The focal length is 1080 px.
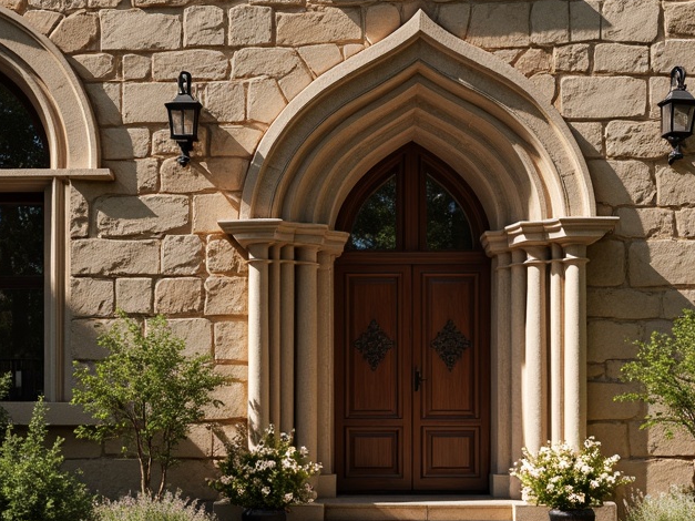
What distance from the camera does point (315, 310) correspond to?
9973 mm

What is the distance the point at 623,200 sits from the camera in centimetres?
1000

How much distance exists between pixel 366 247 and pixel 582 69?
2.57 m

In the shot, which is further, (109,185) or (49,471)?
(109,185)

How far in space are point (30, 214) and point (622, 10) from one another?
18.8ft

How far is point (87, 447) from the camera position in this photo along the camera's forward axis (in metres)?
9.46

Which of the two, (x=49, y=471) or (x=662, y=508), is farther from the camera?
(x=662, y=508)

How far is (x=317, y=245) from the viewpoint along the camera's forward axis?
998 centimetres

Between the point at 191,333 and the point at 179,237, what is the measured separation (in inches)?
34.2

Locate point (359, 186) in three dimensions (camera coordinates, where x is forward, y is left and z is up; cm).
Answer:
(1074, -11, 72)

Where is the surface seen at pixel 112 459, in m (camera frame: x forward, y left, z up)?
(9.49, 2.11, -1.79)

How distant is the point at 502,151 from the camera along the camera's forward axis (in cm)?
1020

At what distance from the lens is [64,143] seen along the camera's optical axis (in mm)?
9655

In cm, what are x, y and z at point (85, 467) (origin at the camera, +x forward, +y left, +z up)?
(946, 235, -186)

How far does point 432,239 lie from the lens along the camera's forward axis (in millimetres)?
10869

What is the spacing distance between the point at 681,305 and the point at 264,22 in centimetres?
451

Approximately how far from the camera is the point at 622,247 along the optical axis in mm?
10002

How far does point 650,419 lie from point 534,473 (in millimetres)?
1124

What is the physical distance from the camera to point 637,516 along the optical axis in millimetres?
9603

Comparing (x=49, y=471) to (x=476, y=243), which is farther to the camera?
(x=476, y=243)

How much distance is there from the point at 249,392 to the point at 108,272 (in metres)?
1.68
